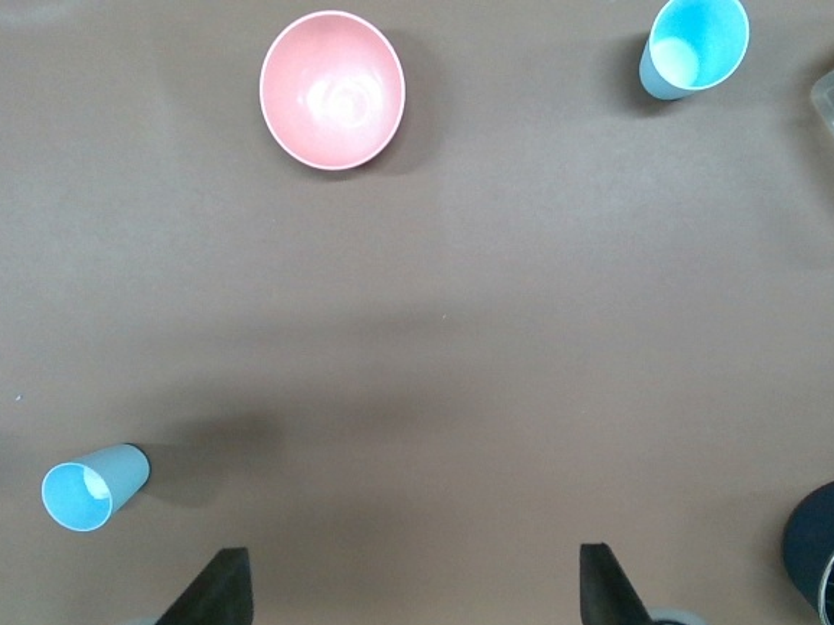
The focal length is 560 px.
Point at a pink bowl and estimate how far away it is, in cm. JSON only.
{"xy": [331, 80], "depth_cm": 53.3}
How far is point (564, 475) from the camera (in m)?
0.608
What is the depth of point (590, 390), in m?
0.586
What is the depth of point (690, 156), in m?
0.532
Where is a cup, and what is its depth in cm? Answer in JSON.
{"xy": [84, 490], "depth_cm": 60.7}
